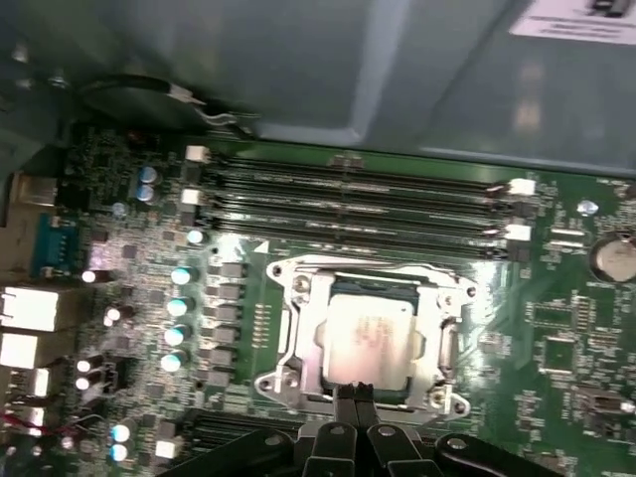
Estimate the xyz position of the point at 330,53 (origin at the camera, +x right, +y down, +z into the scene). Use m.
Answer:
(0.004, -0.058, 0.119)

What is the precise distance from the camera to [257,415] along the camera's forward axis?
190 mm

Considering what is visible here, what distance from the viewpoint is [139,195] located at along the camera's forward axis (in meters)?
0.188

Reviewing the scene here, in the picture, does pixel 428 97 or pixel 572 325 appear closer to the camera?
pixel 428 97

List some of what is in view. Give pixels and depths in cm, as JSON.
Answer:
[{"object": "cpu cover", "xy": [298, 333], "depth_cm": 18.6}]

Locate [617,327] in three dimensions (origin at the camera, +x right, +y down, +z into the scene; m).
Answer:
(0.145, 0.039, 0.187)

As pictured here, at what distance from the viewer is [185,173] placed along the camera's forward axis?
179 mm

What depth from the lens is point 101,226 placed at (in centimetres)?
19.6

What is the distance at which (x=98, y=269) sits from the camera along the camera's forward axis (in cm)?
19.5

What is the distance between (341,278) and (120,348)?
4.50 inches

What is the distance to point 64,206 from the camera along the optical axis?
179 millimetres

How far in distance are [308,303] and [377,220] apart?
52 mm

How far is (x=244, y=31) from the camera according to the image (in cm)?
11.2

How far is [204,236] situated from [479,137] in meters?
0.131

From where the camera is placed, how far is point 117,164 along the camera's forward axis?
19.7cm

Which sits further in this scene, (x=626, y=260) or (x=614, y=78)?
(x=626, y=260)

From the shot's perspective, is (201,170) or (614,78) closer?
(614,78)

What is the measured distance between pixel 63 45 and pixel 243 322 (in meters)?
0.130
